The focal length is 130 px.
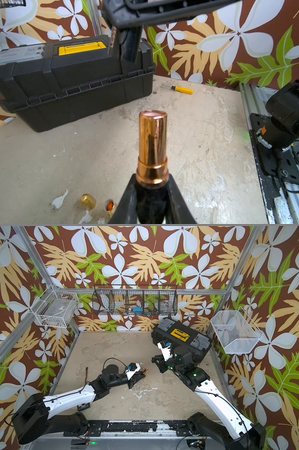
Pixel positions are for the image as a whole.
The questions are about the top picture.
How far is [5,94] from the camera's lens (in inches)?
11.35

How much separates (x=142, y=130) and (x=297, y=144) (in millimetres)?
480

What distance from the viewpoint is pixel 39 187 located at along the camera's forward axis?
0.910ft

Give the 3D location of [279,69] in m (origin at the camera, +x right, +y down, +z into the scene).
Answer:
(0.505, -0.154, 0.471)

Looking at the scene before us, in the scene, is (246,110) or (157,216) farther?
(246,110)

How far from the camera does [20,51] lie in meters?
0.340

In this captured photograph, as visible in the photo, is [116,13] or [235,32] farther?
[235,32]

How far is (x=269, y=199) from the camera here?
9.82 inches

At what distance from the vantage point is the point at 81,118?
1.368ft

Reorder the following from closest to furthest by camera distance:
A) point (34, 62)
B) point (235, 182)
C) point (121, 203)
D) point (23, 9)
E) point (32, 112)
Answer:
point (121, 203)
point (235, 182)
point (34, 62)
point (32, 112)
point (23, 9)

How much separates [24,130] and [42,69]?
0.217 m

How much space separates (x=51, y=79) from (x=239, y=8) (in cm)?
61.2

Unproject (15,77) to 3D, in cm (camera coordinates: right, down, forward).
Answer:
(-29.1, -7.1, 28.0)

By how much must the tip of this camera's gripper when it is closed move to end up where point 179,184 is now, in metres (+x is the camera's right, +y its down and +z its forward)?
(0.061, 0.098, 0.177)

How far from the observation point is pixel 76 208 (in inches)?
9.77

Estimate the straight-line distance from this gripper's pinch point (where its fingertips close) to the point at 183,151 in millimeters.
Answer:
252

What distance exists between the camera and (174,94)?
1.672ft

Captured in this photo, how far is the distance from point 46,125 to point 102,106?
16.0 centimetres

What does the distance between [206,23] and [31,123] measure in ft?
2.153

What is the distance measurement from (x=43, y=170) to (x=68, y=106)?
0.156 meters

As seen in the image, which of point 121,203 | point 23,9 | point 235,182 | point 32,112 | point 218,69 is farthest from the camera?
point 218,69

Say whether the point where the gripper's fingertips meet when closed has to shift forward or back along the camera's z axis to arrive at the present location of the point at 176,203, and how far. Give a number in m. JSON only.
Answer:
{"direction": "back", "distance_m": 0.030}

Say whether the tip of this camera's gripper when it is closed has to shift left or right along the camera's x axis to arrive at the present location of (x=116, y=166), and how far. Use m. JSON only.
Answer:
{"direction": "left", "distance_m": 0.081}

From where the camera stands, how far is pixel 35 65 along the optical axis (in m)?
0.295

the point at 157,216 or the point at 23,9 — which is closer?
the point at 157,216

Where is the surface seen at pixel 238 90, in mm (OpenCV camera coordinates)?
(399, -89, 550)

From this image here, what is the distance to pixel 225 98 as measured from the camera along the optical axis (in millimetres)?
486
